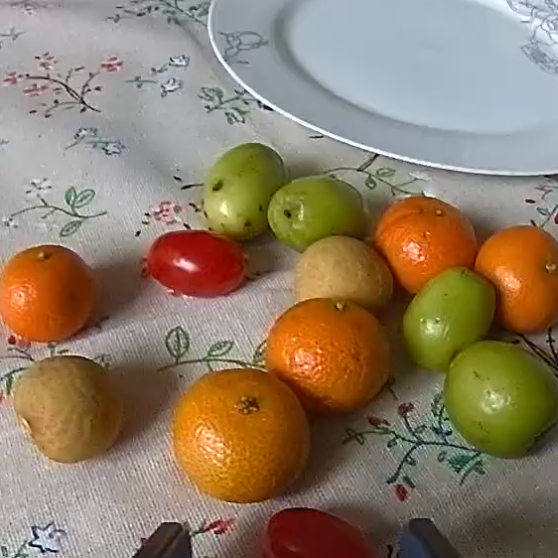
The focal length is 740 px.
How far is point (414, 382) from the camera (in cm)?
21.3
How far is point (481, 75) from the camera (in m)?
0.312
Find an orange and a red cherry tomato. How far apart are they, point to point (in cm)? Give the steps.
Orange: at (241, 434), depth ~ 17.3 cm
Red cherry tomato: at (313, 550), depth ~ 16.6 cm
Gap in the image plane ~ 3.1 cm
Depth gap = 17.3 - 16.6 = 0.7 cm
Total distance = sqrt(gap in the image plane**2 + depth gap**2) = sqrt(3.1**2 + 0.7**2) = 3.2 cm
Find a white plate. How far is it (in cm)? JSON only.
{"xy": [435, 57], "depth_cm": 31.7}
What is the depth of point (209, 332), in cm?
21.9
